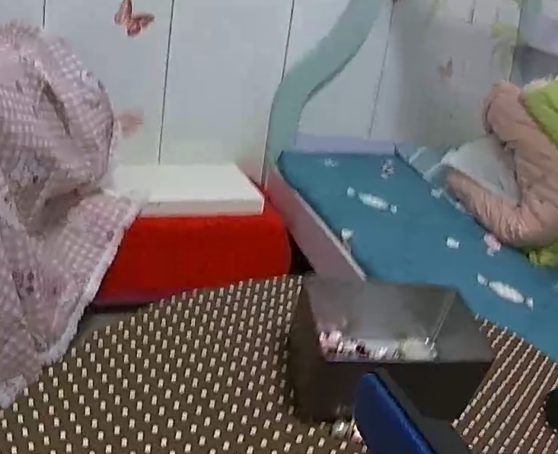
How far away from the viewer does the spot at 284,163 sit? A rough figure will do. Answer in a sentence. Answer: The camera is 161 cm from the spot at 284,163.
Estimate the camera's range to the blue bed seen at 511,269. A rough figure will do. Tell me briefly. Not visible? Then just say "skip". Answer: Close to 123 cm.
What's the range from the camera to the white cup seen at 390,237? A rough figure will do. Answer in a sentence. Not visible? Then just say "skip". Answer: skip
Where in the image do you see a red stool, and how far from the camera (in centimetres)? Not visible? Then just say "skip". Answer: 192,246, 133 cm
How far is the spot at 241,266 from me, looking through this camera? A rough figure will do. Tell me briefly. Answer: Looks like 143 cm.
